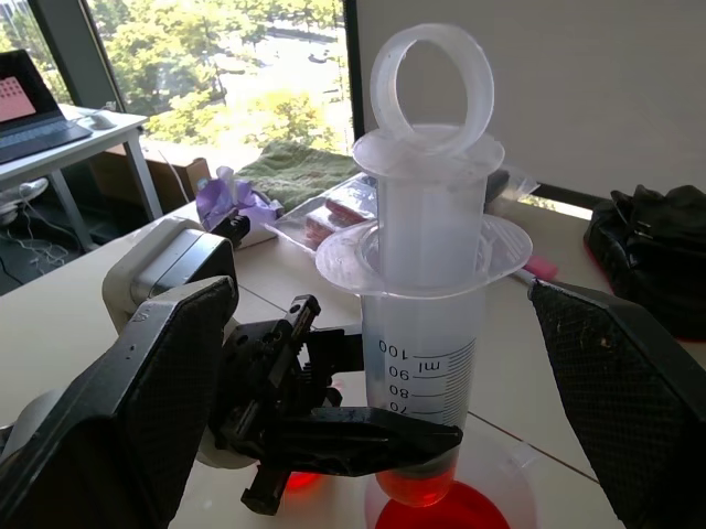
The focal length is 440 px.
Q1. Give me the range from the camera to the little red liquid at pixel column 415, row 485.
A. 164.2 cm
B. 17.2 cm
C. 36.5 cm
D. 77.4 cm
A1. B. 17.2 cm

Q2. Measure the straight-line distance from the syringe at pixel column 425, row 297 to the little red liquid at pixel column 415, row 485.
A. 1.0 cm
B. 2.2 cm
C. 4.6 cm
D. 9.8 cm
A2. D. 9.8 cm

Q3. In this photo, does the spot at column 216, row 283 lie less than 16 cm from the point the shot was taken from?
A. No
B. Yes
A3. B. Yes

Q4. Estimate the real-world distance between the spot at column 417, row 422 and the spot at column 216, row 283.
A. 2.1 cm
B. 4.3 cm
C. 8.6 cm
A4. C. 8.6 cm

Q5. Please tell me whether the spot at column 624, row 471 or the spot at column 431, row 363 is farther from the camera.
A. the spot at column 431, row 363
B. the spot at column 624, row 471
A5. A. the spot at column 431, row 363

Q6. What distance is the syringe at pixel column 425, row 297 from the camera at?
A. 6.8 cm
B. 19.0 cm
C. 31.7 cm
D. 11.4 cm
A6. D. 11.4 cm

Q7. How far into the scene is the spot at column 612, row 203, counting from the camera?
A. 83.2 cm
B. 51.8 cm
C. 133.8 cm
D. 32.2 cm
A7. B. 51.8 cm

